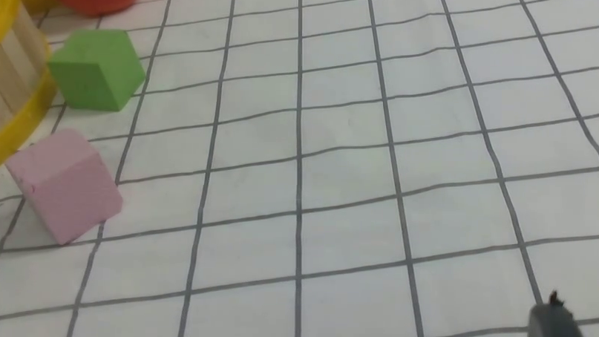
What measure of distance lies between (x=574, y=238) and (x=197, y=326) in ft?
0.521

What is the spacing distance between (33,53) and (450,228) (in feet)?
0.887

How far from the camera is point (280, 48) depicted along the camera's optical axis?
0.426 m

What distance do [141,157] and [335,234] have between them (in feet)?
0.419

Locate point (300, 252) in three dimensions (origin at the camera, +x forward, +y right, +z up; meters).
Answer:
(0.295, 0.001, -0.037)

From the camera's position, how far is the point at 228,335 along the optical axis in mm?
270

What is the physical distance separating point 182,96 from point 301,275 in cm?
16.5

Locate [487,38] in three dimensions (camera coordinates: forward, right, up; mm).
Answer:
(391, 110, 76)

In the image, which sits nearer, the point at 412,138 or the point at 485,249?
the point at 485,249

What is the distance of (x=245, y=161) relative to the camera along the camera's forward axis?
0.350 metres

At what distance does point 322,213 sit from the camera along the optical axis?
311 millimetres

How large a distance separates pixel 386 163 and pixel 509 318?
0.105 metres

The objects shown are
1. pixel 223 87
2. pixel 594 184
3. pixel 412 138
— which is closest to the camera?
pixel 594 184

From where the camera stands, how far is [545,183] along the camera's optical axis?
296mm

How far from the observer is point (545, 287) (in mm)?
255

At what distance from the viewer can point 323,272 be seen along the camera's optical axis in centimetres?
28.4

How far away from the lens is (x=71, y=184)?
31.7cm

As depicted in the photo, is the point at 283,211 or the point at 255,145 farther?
the point at 255,145

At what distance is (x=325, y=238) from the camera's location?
298mm

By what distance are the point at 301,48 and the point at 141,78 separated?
0.326 feet

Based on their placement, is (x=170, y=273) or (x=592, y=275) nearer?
(x=592, y=275)

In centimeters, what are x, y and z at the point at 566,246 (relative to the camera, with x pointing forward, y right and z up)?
(26.8, 11.0, -3.2)

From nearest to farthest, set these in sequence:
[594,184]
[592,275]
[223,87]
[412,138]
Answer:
[592,275] → [594,184] → [412,138] → [223,87]
